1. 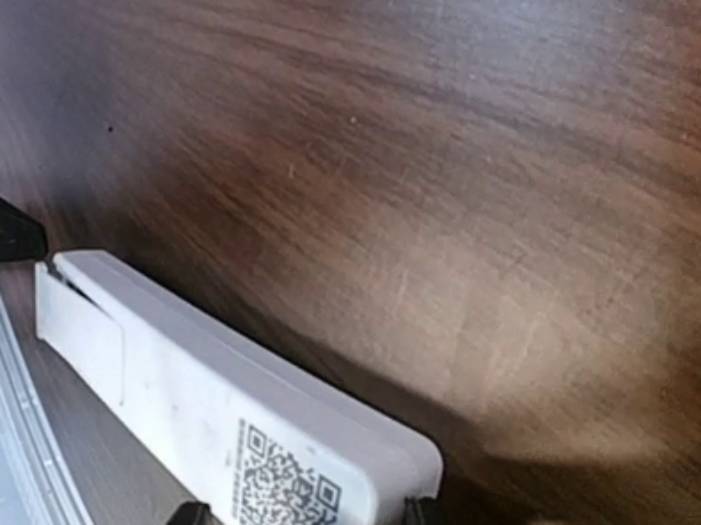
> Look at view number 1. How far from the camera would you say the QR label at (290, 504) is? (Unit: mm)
104
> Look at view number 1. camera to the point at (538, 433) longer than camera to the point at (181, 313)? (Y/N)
N.
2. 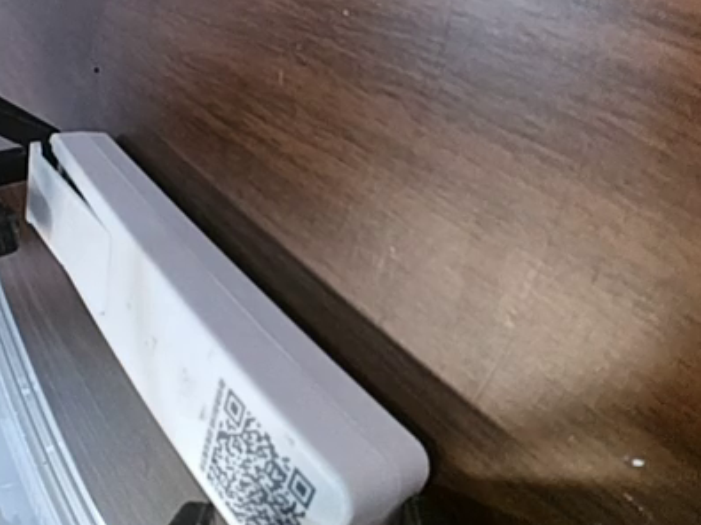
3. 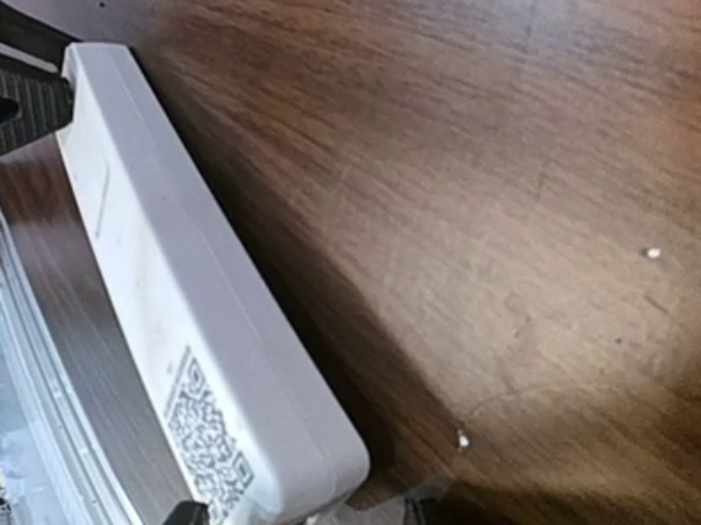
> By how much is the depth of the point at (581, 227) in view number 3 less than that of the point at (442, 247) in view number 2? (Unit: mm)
21
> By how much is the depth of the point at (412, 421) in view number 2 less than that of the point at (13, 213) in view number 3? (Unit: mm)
258
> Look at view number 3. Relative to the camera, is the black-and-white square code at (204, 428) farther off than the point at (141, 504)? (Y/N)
N.
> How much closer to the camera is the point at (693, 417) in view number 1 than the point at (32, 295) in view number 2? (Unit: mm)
213
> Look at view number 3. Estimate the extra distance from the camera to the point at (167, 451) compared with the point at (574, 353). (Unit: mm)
112
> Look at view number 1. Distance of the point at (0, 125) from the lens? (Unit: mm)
359
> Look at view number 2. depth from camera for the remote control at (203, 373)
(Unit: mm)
107
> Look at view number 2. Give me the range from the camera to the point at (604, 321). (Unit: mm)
74
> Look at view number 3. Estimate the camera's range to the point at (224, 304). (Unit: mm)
109
